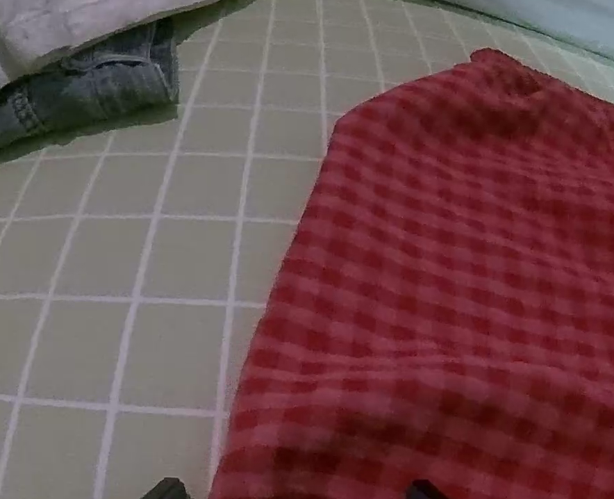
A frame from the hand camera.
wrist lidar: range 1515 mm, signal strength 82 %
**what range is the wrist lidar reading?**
The wrist lidar reads a range of 1515 mm.

**Depth reading at the green gridded mat near (19, 294)?**
I'd estimate 191 millimeters.

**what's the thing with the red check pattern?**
a piece of checked fabric, maybe a shirt

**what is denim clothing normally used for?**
It's worn as sturdy everyday clothing.

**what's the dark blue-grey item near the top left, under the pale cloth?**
a folded piece of denim

